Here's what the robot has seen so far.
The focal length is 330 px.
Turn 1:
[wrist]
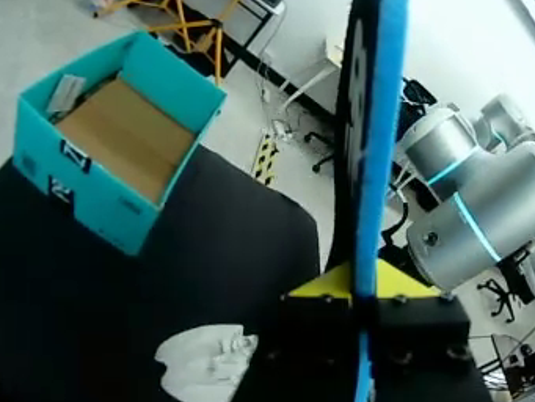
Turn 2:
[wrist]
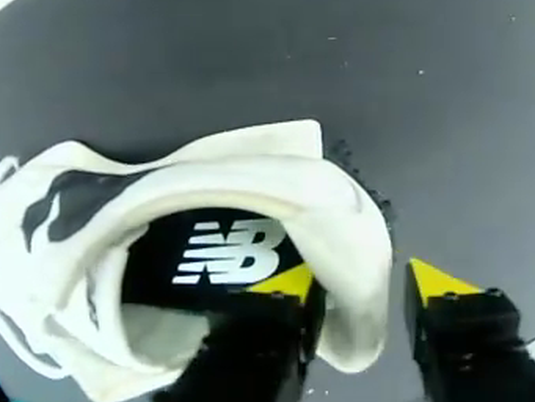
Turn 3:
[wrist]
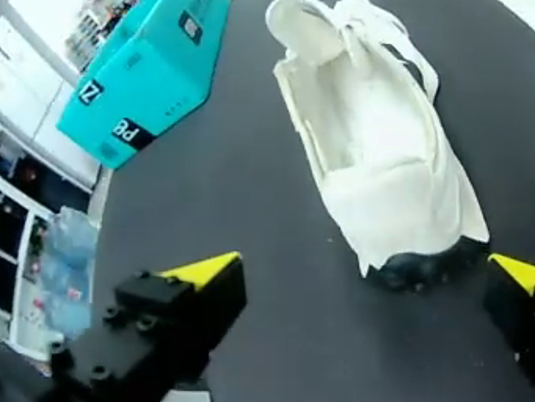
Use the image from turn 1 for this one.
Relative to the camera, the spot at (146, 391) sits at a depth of 0.4 m.
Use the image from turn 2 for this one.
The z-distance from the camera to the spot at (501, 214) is 0.2 m.
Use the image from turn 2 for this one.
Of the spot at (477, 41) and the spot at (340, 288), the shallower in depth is the spot at (340, 288).
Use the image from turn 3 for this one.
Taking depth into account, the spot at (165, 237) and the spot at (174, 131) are 0.2 m apart.
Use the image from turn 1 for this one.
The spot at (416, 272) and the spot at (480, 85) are 3.8 m apart.
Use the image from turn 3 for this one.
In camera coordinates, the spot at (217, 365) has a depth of 0.3 m.
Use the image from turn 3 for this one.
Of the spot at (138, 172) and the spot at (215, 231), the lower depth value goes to the spot at (215, 231).
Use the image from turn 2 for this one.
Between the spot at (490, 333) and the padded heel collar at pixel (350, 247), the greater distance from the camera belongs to the padded heel collar at pixel (350, 247).
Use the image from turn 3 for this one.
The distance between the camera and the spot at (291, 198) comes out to 0.3 m.
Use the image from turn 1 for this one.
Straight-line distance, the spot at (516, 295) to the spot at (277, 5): 4.8 m.
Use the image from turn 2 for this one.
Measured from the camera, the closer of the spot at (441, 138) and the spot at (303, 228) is the spot at (303, 228).
